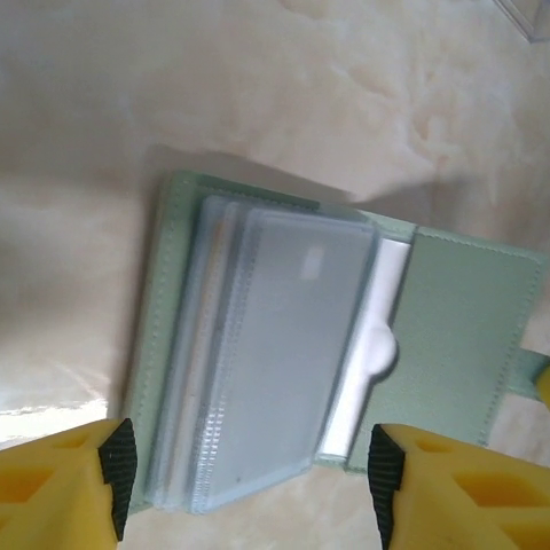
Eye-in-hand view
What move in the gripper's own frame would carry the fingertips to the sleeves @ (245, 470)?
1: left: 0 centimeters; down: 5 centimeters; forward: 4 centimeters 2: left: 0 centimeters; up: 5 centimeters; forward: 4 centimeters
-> 1
